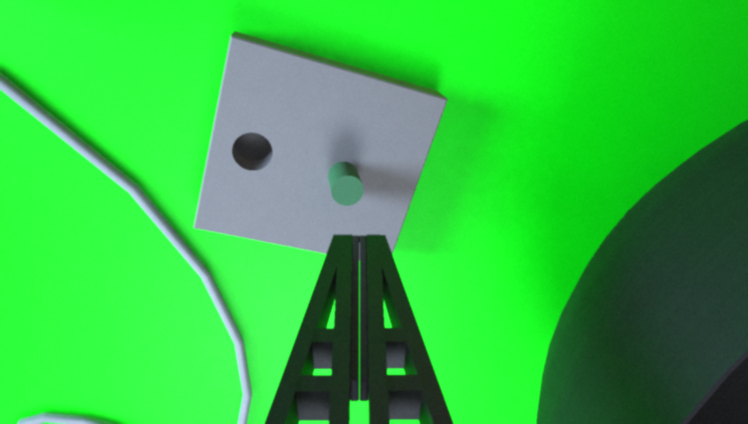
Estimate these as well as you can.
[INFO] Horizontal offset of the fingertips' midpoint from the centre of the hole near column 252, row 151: 2.7 cm
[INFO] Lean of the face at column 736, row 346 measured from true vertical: 2°
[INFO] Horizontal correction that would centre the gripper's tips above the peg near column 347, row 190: 0.5 cm
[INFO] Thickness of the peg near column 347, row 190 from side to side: 1.0 cm
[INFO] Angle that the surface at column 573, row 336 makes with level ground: 71°
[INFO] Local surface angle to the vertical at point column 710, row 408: 53°
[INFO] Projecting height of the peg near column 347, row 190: 1.3 cm
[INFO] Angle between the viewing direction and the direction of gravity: 26°
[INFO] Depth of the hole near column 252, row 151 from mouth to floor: 1.0 cm
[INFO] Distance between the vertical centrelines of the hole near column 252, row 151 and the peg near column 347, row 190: 3.0 cm
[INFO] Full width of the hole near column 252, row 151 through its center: 1.2 cm
